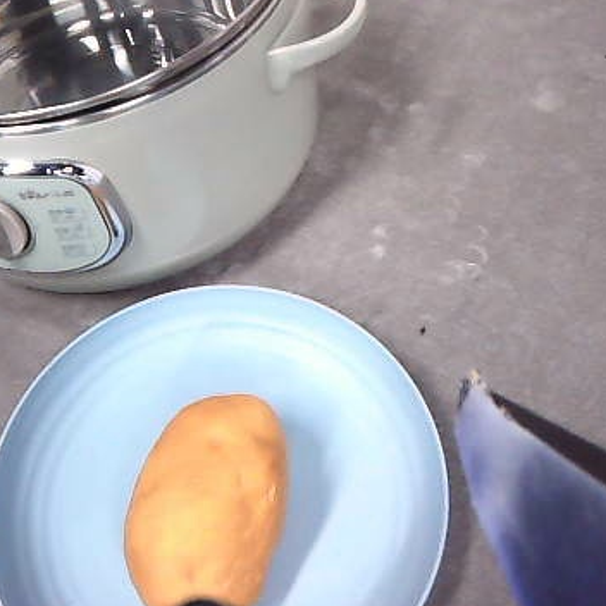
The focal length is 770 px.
### camera-relative depth of the lid versus the plate near [360, 546]: farther or closer?
Farther.

### If the goal is clearance from the lid, is the correct sideways move for the gripper right or left?
Right.

### To reach where the orange-brown oval potato sits, must the lid move closer to the camera or farther from the camera?
Closer.

### Imagine someone sliding the orange-brown oval potato over to the plate near [360, 546]. Right or left, in the image?
Right.

### Using the orange-brown oval potato as the origin, is the lid up or down along the image's vertical axis?
Up.

### Does the plate near [360, 546] need to move down or up in the image so that it reaches the lid?
Up.

